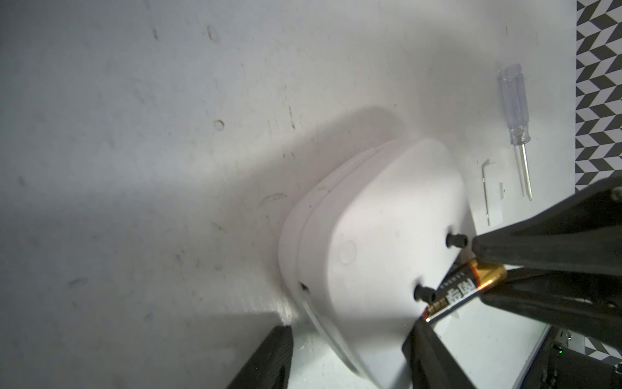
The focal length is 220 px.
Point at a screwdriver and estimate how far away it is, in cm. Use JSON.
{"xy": [510, 80], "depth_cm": 22.1}
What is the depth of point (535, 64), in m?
0.269
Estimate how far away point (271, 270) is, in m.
0.094
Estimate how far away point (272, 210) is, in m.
0.093
